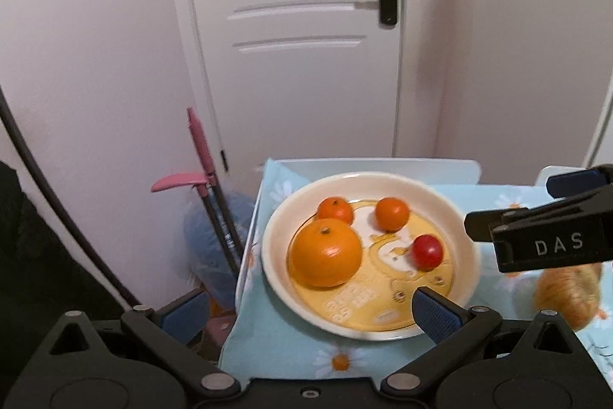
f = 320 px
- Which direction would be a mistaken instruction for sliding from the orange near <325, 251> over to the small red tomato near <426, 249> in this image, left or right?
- left
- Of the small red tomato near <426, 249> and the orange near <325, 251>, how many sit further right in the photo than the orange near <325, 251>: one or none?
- one
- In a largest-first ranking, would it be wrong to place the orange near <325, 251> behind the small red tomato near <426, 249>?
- yes
